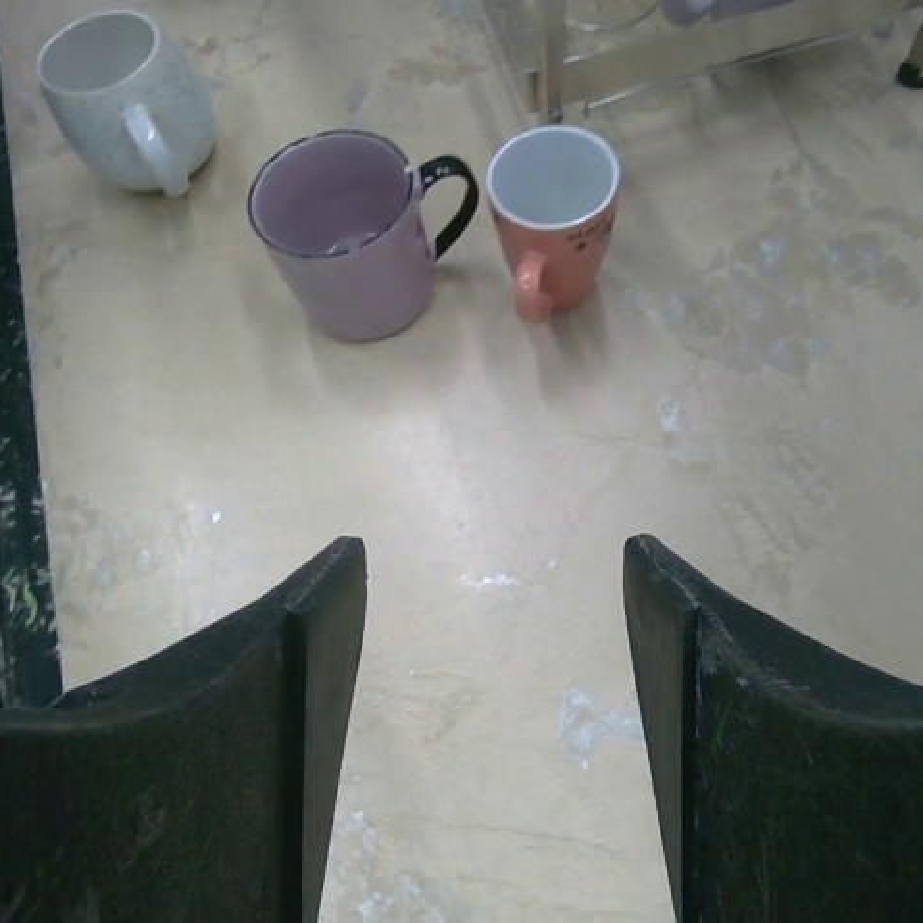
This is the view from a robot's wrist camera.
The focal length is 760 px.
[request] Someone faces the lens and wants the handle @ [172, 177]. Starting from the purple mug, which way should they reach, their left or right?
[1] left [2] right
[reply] 2
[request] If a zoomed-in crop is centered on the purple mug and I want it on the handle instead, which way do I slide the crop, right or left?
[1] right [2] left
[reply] 2
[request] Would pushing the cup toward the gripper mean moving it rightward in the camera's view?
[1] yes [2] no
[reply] 1
